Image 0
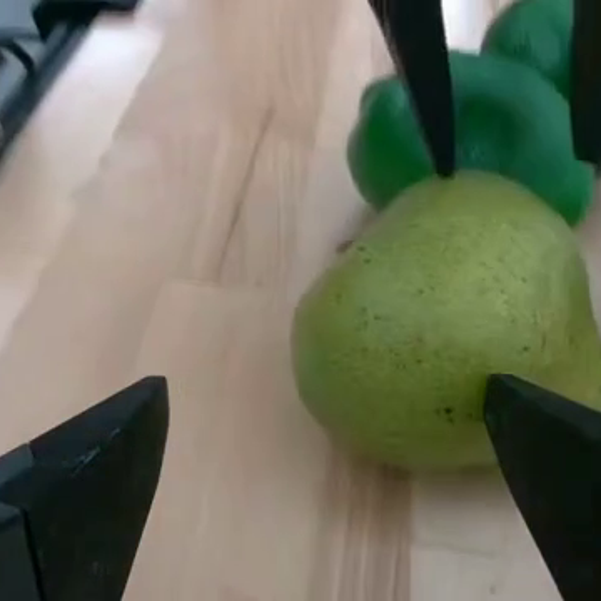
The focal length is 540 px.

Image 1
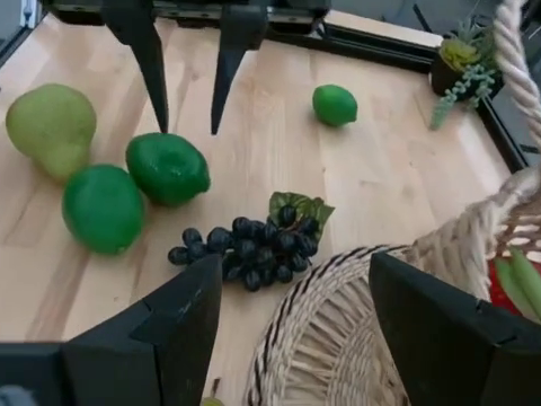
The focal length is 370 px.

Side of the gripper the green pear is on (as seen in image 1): left
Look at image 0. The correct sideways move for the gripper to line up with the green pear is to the right.
